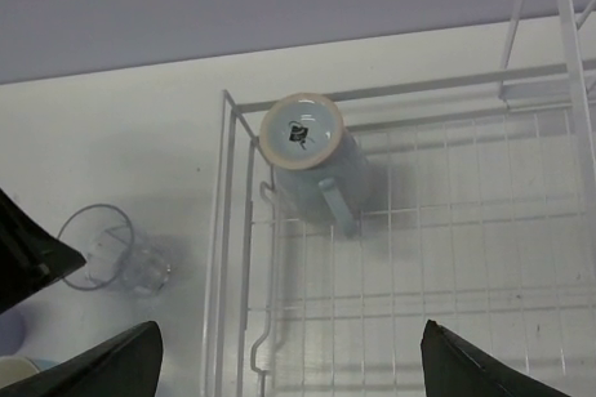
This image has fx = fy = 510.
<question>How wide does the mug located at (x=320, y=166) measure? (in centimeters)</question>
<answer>7.5 cm</answer>
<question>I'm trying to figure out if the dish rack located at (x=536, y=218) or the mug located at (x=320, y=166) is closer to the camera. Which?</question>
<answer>the mug</answer>
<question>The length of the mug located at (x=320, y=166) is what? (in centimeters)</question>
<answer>12.4 cm</answer>
